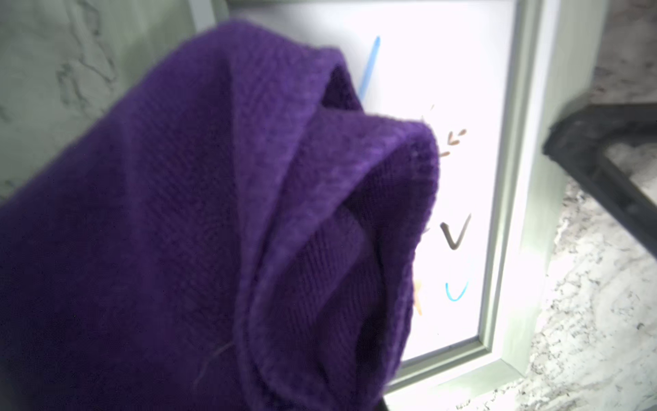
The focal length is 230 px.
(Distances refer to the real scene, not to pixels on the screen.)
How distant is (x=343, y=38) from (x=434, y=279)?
114 millimetres

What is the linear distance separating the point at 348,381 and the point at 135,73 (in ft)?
0.35

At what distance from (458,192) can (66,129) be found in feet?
0.48

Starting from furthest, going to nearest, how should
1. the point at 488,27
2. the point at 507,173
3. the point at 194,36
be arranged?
the point at 507,173 > the point at 488,27 > the point at 194,36

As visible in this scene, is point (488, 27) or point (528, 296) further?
point (528, 296)

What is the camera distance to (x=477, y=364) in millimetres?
147

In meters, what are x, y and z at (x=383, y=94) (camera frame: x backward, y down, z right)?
(-0.089, -0.040, 0.019)

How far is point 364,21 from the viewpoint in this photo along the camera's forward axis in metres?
0.08

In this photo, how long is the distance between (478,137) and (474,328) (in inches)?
4.35

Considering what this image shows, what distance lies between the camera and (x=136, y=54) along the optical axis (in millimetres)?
69

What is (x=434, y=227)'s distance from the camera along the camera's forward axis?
0.373ft

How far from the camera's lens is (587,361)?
19.4 cm

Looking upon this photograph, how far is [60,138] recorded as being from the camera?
6.7 cm

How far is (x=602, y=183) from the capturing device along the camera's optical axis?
3.60 inches

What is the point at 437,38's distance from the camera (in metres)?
0.09

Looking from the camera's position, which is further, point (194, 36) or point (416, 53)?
point (416, 53)

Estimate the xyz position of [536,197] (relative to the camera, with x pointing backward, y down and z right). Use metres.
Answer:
(-0.115, -0.004, 0.101)
